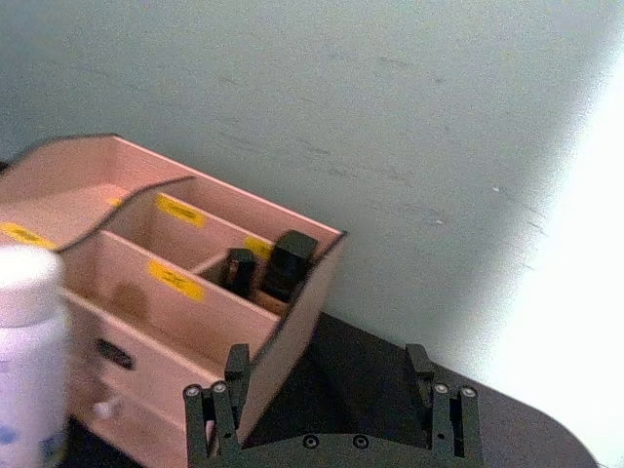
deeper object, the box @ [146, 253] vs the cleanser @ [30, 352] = the box
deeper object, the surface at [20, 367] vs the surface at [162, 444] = the surface at [162, 444]
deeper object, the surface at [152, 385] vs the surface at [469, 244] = the surface at [469, 244]
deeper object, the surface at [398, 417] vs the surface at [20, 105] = the surface at [20, 105]
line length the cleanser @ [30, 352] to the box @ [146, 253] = 4.5 inches
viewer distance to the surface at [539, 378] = 16.9 inches
